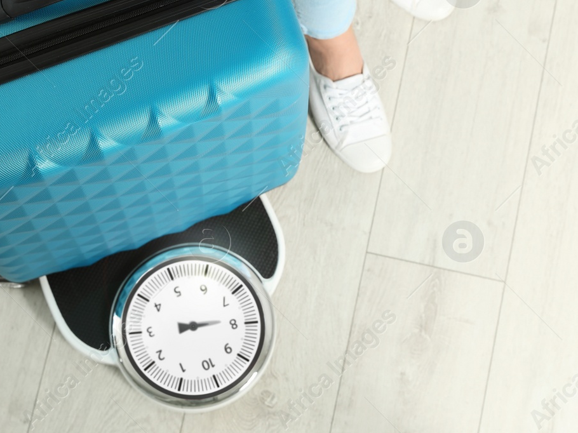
How much distance lies between the bathroom scale near x=180, y=309 and the hard-shell suitcase near x=97, y=74, point to point (m)? Answer in JSON.
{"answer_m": 0.42}

the depth at the round scale dial (m)? Answer in JSON.
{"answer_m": 1.22}

Is the hard-shell suitcase in front of the black scale platform, as seen from the camera? Answer in JSON.
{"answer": true}

What's the distance to the bathroom scale from the camera position (m)? Answer in JSON.
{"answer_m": 1.22}

Which one is farther, camera-wise: the spot at pixel x=129, y=99 or the spot at pixel x=220, y=239? Answer in JSON.
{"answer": "spot at pixel x=220, y=239"}

